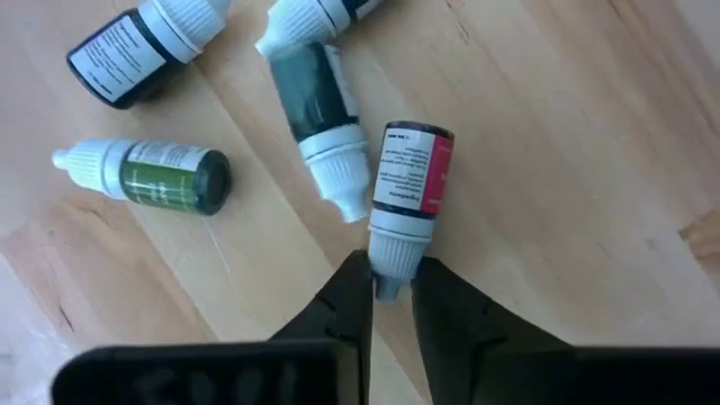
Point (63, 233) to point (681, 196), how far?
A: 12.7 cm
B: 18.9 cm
B: 18.9 cm
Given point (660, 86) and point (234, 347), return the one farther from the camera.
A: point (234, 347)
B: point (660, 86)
B: point (660, 86)
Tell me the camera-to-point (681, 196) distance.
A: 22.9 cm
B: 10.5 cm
B: 10.5 cm
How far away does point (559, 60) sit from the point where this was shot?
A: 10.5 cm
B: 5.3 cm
A: 10.5 cm
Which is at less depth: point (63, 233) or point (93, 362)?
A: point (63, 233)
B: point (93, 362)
B: point (93, 362)
